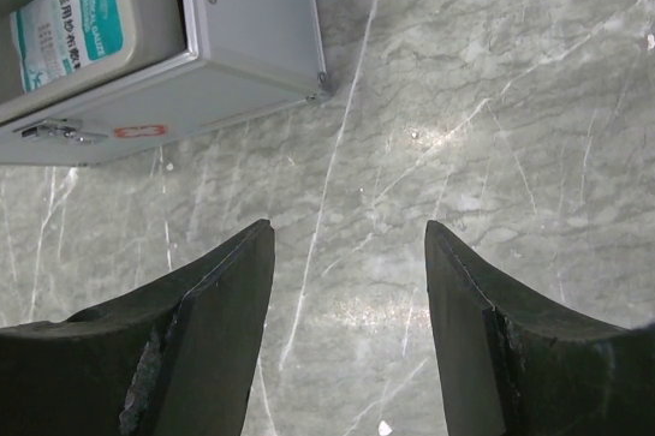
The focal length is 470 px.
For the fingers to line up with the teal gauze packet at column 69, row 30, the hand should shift 14.8 cm to the left.
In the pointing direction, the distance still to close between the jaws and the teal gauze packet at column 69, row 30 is 12.9 cm.
